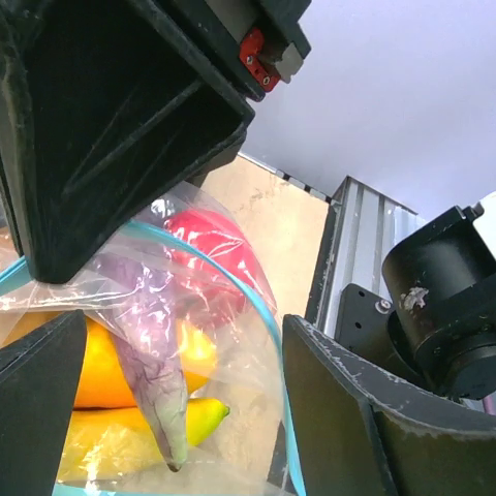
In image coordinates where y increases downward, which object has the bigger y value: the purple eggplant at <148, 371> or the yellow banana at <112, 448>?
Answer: The yellow banana
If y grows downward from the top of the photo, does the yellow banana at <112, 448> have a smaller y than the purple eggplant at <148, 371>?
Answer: No
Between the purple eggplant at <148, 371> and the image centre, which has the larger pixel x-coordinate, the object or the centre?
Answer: The centre
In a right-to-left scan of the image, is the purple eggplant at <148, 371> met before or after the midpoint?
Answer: After
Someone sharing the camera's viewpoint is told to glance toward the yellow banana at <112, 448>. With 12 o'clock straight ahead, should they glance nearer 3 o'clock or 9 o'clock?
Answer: 9 o'clock
